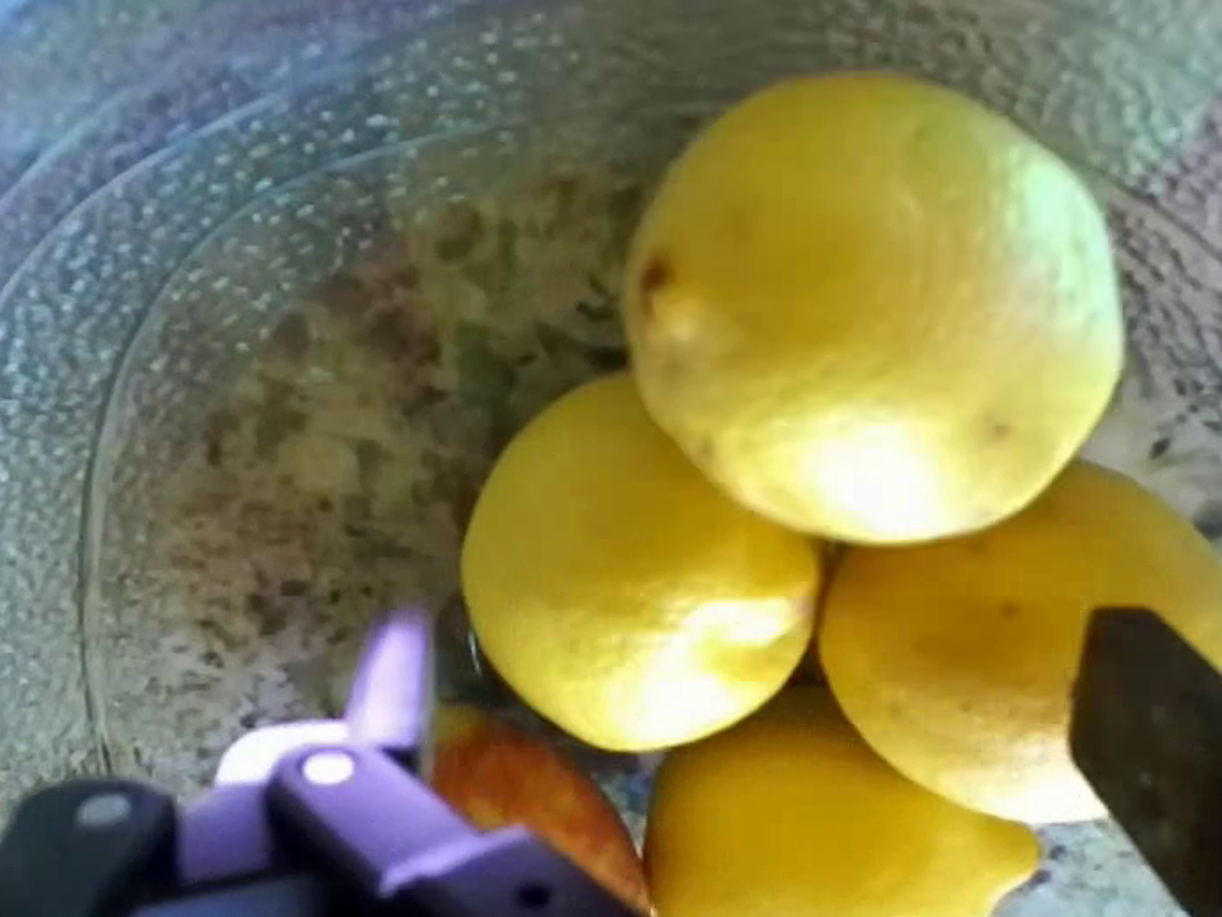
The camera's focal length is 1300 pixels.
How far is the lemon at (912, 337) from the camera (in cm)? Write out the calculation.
Real span: about 6.2 cm
Opposite edges: (671, 168), (1074, 451)
Apparent span = sqrt((1074 - 671)^2 + (451 - 168)^2) = 492 px
Depth = focal length * real span / apparent span = 1300 * 6.2 / 492 = 16.4 cm
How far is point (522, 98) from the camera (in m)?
0.199
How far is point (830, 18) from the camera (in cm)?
16.8
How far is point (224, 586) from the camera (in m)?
0.282
